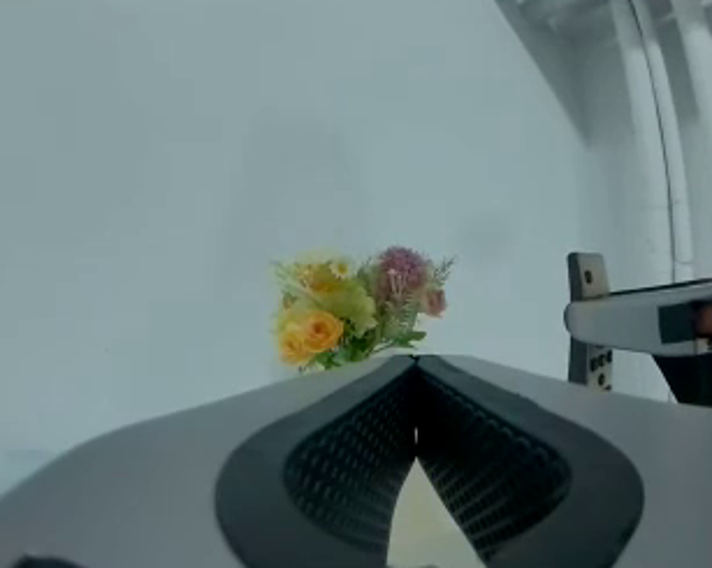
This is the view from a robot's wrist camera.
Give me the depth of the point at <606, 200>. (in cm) The point at <606, 200> sits about 102.7 centimetres away.
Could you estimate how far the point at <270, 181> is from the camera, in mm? Roughly 592 millimetres from the viewpoint.
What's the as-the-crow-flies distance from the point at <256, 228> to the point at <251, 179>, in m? 0.084 metres or so.
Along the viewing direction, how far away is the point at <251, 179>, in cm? The depth is 57.7 centimetres.
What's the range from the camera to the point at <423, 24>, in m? 0.698 metres.
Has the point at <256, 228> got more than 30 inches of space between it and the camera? no
